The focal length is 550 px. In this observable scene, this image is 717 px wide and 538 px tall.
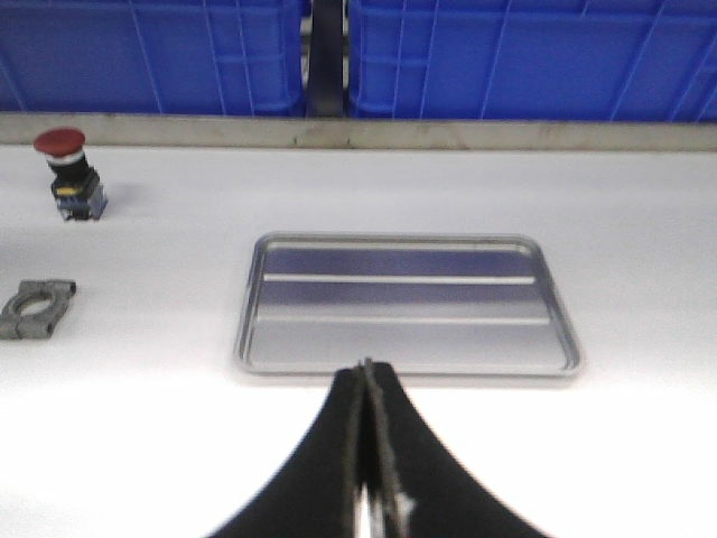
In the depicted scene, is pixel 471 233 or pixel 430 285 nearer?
pixel 430 285

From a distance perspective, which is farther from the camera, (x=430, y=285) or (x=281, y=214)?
(x=281, y=214)

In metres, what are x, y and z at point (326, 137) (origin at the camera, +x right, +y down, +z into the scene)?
(-0.030, -0.126, 0.586)

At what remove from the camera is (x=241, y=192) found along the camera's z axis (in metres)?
0.527

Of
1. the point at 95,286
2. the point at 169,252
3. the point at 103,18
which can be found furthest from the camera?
the point at 103,18

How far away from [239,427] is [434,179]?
316 mm

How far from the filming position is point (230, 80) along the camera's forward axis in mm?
547

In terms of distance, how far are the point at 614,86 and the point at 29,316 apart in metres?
0.556

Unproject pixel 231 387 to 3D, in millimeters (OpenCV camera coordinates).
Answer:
(-81, 86, 362)

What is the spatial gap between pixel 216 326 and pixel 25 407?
126 millimetres

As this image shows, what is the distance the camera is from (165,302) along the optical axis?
0.418 m

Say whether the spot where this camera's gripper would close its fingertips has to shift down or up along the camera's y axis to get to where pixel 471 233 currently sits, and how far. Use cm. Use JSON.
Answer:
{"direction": "up", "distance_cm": 5.2}

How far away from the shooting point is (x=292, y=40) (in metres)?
0.536

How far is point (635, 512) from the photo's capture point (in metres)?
0.307

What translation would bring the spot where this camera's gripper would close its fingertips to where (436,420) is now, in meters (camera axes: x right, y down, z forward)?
(0.048, 0.071, 0.229)

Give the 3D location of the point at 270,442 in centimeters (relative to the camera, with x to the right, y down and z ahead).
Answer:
(-5.1, 11.2, 33.3)

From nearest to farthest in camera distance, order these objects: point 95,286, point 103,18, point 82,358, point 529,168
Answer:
point 82,358
point 95,286
point 103,18
point 529,168

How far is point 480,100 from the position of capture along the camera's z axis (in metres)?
0.568

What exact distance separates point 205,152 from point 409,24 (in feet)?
0.798

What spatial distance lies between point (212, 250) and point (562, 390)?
11.41 inches

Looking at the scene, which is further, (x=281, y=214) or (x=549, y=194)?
(x=549, y=194)

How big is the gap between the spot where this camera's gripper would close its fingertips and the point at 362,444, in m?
0.031

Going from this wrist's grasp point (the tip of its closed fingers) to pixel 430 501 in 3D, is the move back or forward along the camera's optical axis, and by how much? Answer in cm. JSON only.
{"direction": "back", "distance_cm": 4.9}

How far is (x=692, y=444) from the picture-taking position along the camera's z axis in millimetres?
339

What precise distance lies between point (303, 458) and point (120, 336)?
352 mm

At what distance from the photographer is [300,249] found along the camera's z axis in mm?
462

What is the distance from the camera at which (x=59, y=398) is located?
0.353m
